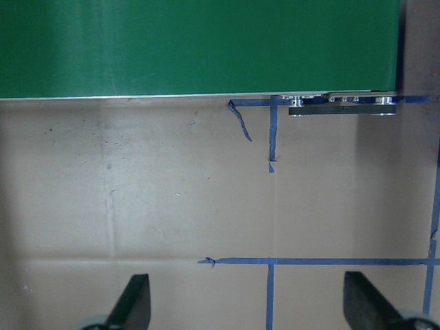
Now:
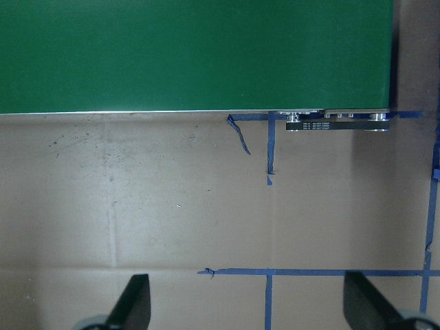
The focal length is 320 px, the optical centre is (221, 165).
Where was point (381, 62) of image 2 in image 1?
[388, 44]
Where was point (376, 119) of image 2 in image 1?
[382, 103]
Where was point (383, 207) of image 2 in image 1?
[387, 195]
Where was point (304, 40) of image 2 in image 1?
[308, 21]
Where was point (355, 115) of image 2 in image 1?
[360, 98]
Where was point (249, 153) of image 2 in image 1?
[251, 140]
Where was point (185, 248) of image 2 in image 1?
[185, 237]
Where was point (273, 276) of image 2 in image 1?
[275, 265]
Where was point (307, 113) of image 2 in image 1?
[311, 96]
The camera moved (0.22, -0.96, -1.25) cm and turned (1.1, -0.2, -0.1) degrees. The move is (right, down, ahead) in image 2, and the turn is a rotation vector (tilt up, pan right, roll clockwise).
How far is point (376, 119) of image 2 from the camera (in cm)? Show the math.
Same point in image 1: (382, 103)
Lens distortion: small
Without the rotation = (382, 103) rotated by (-1.1, 0.2, 0.1) degrees = (383, 110)
Parallax in y = 110 - 119 = -9 px, too small to triangulate
Estimated depth: about 39.1 cm
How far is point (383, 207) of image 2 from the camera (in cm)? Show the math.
Same point in image 1: (387, 195)
Lens distortion: small
Without the rotation = (387, 195) rotated by (-1.1, 0.2, 0.1) degrees = (389, 202)
Parallax in x = 389 - 383 = 6 px, too small to triangulate
Estimated depth: about 47.8 cm
